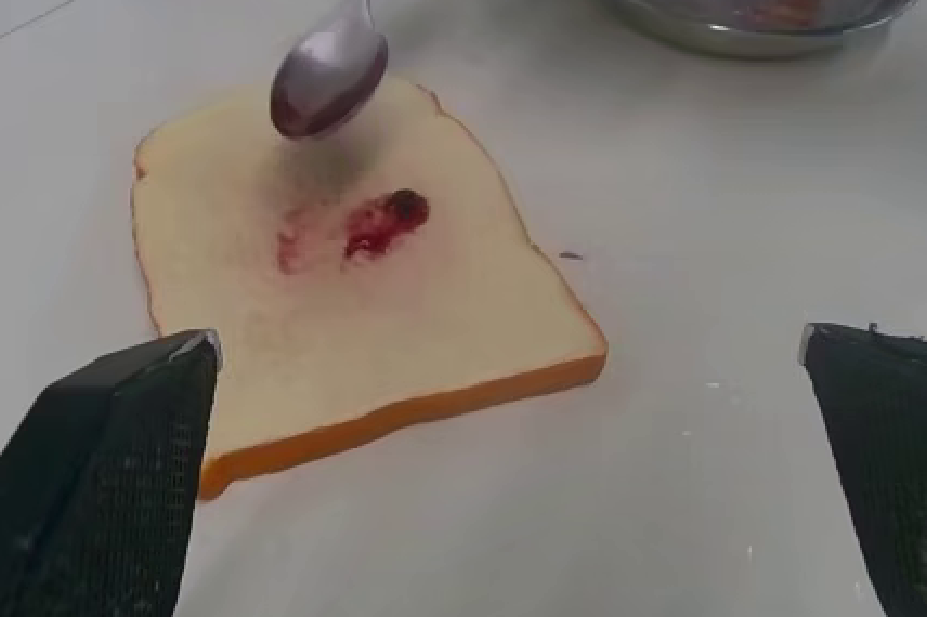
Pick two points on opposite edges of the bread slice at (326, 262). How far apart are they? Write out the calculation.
Actual size ≈ 11.5 cm
Endpoints: (152, 317), (516, 204)
Size in the image = √((516 - 152)² + (317 - 204)²) = 381 px
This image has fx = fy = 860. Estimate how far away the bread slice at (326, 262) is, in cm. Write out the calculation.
Depth = focal length · actual size / size in the image = 860 · 11.5 / 381 = 26.0 cm
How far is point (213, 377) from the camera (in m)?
0.10
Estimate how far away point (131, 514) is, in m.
0.07
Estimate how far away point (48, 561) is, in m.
0.06
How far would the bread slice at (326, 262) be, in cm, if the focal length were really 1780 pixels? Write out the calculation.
Depth = focal length · actual size / size in the image = 1780 · 11.5 / 381 = 53.7 cm
